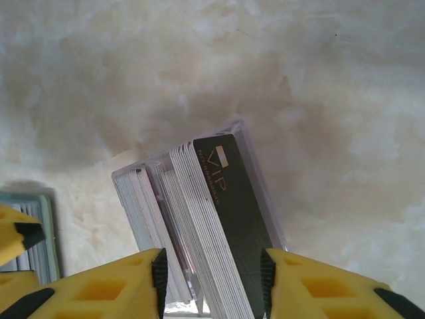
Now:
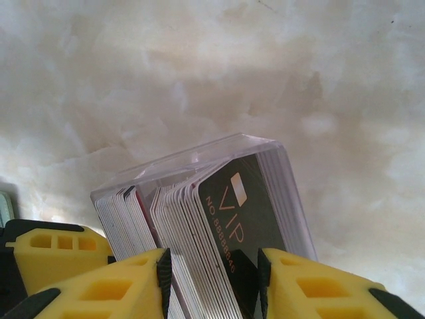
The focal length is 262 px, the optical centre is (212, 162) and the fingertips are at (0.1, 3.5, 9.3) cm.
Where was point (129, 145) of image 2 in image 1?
[145, 146]
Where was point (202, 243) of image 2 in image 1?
[196, 182]
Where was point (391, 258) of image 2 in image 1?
[364, 224]
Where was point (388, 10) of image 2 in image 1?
[332, 27]
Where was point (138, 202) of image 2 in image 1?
[147, 176]
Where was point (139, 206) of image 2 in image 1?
[148, 180]
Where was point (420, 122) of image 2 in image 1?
[369, 107]
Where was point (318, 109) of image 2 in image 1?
[289, 104]
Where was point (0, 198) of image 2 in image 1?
[42, 199]
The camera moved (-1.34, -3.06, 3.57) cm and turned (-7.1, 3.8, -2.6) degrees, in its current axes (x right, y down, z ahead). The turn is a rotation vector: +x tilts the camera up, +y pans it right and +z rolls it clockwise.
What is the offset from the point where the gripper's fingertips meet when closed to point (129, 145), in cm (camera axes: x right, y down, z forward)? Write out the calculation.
In image 1: (145, 146)
Lens distortion: small
Without the rotation = (145, 146) rotated by (7.1, -3.8, 2.6) degrees = (126, 109)
Parallax in y = 109 - 145 = -36 px
Pixels from centre = 109 - 162 = -53 px
Depth = (focal length * move down - pixels from centre * move ahead) / parallax = (262 * (-3.06) - (-53) * 3.57) / (-36) = (-801.72 - (-189.21)) / (-36) = -612.51 / (-36) = 17.0 cm
Right of the camera = (x - centre x) * depth / focal length = (129 - 212) * 17.0 / 262 = -5.4 cm
Down from the camera = (y - centre y) * depth / focal length = (145 - 162) * 17.0 / 262 = -1.1 cm
From the fingertips = (right, down, depth) - fingertips = (-5.4, -1.1, 17.0) - (0.1, 3.5, 9.3) = (-5.5, -4.6, 7.7) cm
Between the fingers? no
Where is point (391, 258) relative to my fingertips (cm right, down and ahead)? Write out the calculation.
In image 1: (364, 224)
Lens distortion: small
Without the rotation = (364, 224) rotated by (7.1, -3.8, 2.6) degrees = (337, 195)
Parallax in y = 195 - 258 = -63 px
Pixels from centre = 195 - 162 = 33 px
Depth = (focal length * move down - pixels from centre * move ahead) / parallax = (262 * (-3.06) - 33 * 3.57) / (-63) = (-801.72 - 117.81) / (-63) = -919.53 / (-63) = 14.6 cm
Right of the camera: about 10.1 cm
Down from the camera: about 5.5 cm
From the fingertips = (right, down, depth) - fingertips = (10.1, 5.5, 14.6) - (0.1, 3.5, 9.3) = (10.0, 2.0, 5.3) cm
Between the fingers? no
